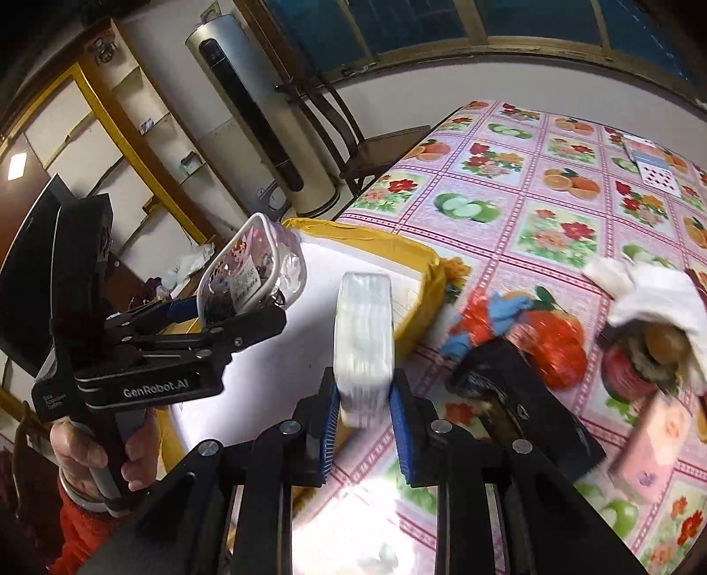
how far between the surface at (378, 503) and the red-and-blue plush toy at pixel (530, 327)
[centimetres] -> 16.6 centimetres
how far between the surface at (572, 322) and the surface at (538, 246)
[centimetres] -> 9.4 centimetres
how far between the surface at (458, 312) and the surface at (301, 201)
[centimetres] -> 194.1 centimetres
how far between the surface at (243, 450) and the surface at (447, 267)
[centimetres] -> 24.8 centimetres
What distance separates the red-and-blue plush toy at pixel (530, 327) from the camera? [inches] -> 6.3 inches
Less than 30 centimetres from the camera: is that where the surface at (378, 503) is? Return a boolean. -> true
